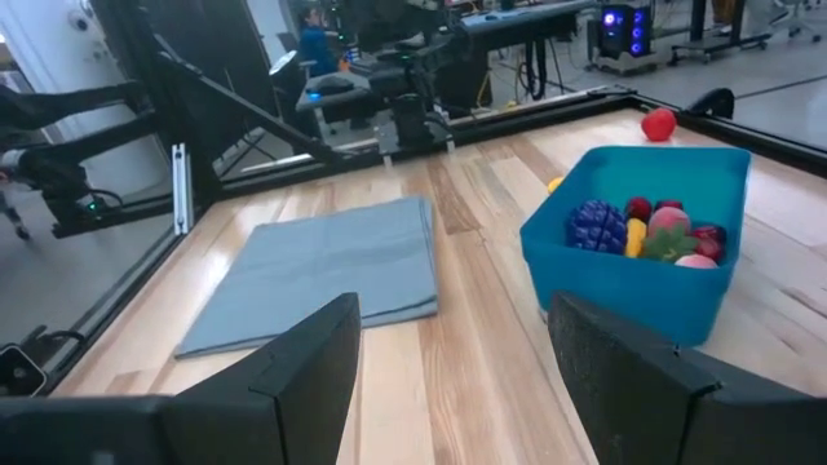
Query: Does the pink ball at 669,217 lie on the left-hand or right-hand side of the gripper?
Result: Going by the photo, right.
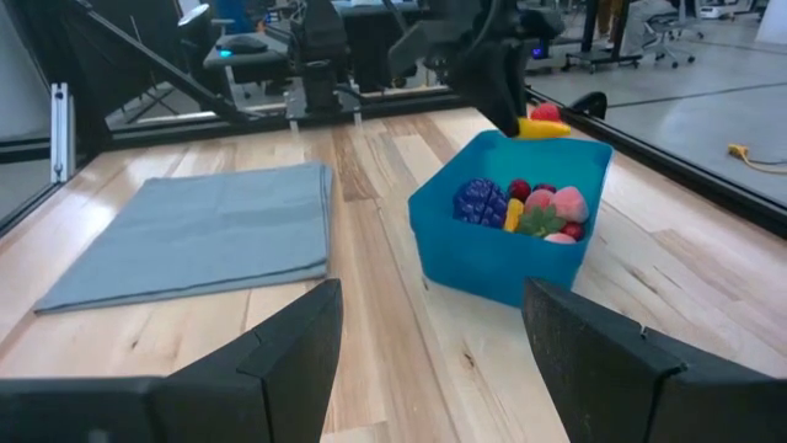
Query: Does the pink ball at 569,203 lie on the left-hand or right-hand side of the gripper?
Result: Going by the photo, right.
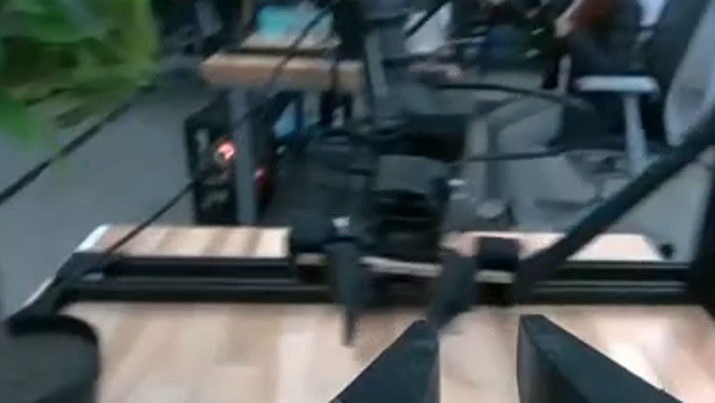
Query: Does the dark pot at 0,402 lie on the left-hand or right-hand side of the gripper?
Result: Going by the photo, left.
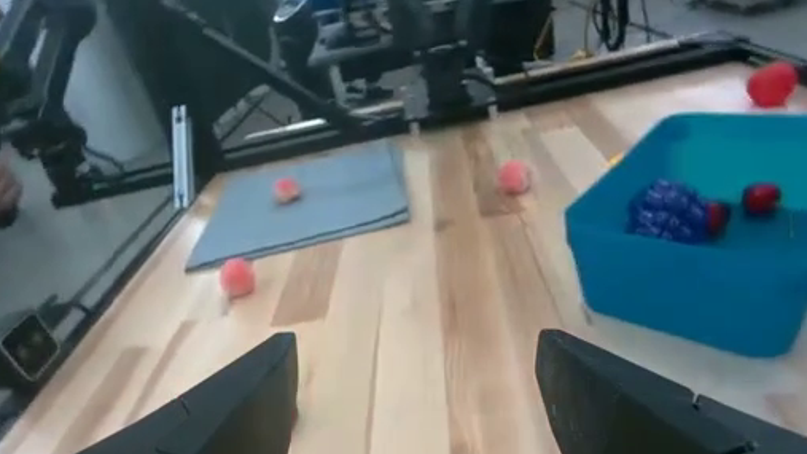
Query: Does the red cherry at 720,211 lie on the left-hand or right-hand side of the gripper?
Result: Going by the photo, right.
